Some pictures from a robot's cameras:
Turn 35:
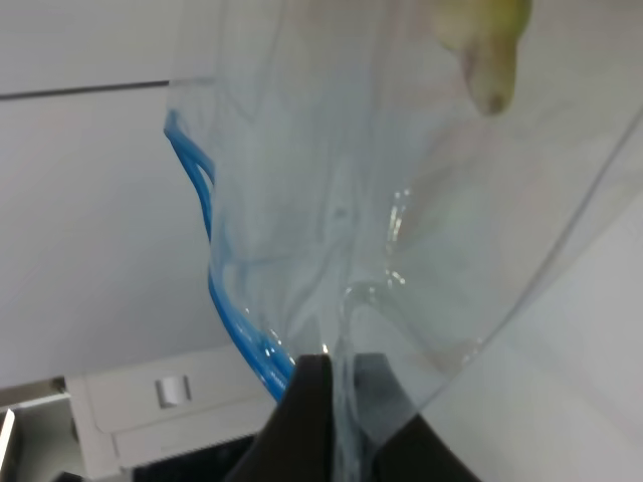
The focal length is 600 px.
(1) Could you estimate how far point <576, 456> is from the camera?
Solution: 0.248 metres.
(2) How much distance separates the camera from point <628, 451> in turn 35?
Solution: 0.221 metres.
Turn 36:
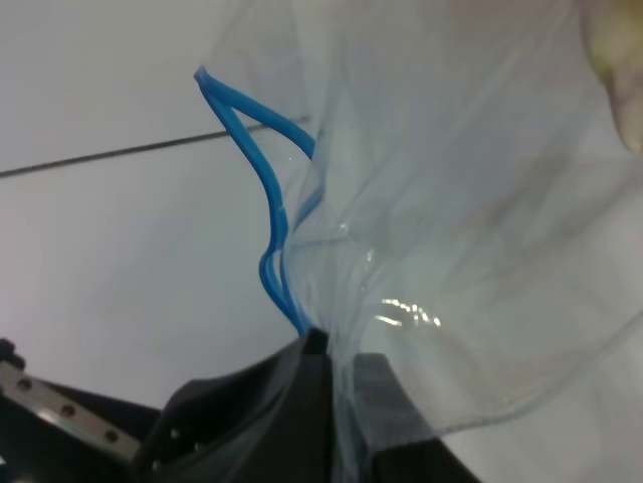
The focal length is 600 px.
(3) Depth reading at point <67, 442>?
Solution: 0.092 metres.
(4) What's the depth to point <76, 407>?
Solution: 0.098 metres.
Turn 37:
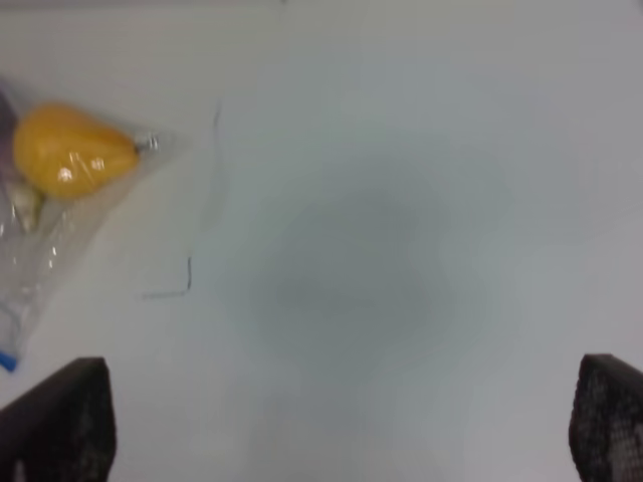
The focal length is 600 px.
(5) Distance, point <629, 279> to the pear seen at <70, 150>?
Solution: 0.444 metres.
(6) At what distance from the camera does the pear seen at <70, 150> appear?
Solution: 0.504 metres.
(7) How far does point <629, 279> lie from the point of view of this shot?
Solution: 0.437 metres.
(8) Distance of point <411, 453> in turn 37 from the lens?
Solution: 0.372 metres.
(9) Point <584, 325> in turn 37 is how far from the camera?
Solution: 0.417 metres.
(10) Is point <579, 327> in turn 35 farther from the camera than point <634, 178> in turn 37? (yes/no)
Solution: No.
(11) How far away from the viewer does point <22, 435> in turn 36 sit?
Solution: 0.089 metres.
